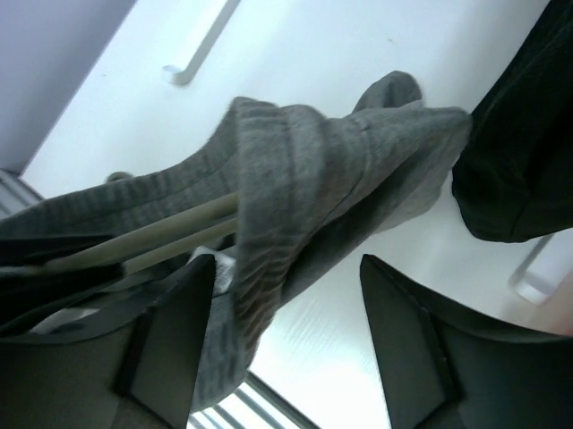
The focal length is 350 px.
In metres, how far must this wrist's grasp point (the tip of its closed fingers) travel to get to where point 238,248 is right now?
0.032

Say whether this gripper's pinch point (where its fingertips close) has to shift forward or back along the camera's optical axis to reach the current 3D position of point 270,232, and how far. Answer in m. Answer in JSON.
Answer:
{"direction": "back", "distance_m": 0.027}

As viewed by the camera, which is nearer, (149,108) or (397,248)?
(397,248)

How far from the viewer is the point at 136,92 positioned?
0.520 metres

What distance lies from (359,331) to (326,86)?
29.7 cm

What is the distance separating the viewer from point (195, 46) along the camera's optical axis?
484 mm

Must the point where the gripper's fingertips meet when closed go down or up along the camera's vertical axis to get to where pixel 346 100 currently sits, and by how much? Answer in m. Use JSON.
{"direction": "up", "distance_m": 0.165}

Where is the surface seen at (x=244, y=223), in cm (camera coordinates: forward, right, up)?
(11.6, -1.5, -0.2)

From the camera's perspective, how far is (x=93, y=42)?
1.843 ft

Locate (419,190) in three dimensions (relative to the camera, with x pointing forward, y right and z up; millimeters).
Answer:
(157, 58, 12)

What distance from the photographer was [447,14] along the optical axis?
419 millimetres

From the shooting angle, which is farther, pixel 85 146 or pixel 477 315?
pixel 85 146

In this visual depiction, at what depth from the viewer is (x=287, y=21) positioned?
476 millimetres

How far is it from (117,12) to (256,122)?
0.597 meters

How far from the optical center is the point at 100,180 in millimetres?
504

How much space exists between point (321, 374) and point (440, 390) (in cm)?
33.2

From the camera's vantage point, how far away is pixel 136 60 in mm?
533

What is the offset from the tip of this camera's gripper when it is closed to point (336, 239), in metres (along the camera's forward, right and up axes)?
(0.007, 0.022, 0.010)

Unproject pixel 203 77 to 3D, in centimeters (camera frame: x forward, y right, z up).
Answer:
(49.3, -12.2, 20.0)

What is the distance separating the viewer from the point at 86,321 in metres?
0.082

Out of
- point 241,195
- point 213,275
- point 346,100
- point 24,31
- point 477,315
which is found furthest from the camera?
point 24,31

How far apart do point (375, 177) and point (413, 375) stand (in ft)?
0.238

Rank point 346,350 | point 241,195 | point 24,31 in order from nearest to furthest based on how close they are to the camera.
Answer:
point 241,195, point 346,350, point 24,31

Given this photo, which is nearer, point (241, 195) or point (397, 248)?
point (241, 195)

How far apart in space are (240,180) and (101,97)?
1.748 feet

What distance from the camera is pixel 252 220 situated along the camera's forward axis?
0.116m

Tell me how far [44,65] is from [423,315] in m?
0.649
